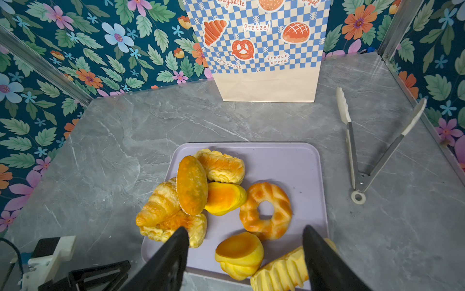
With the wrist camera held in place, toward which side should the croissant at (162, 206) be moved to centre it horizontally in the image? Format: JSON
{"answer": "right"}
Based on this photo, does the end effector appear left of the lilac tray at (284, 164)? Format: JSON
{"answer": true}
In the camera image, which side of the croissant-like pastry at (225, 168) is the hand on: right or left? Format: JSON
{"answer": "right"}
